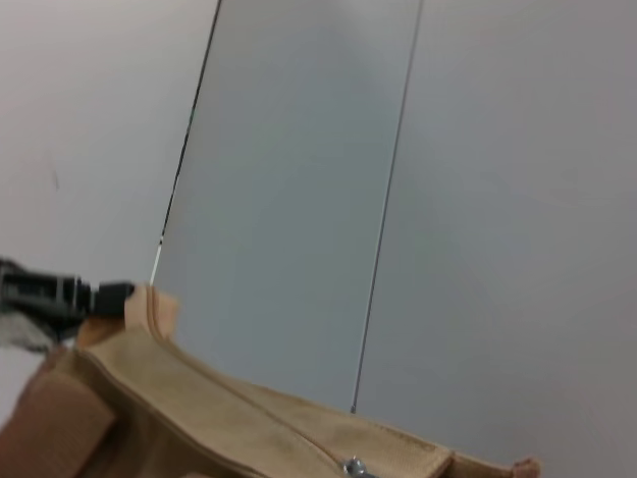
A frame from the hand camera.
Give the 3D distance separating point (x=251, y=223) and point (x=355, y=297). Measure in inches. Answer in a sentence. A string stretched from point (x=251, y=223) to point (x=355, y=297) would measure 7.2 inches.
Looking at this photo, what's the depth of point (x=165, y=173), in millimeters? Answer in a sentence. From the lens, point (x=165, y=173) is about 885 millimeters away.
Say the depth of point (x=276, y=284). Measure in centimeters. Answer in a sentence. Looking through the camera, point (x=276, y=284) is about 75.5 centimeters away.
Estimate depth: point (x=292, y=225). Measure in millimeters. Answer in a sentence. From the lens, point (x=292, y=225) is about 767 millimeters away.
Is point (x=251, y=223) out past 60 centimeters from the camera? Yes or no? yes
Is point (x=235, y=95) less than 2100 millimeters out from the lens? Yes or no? yes
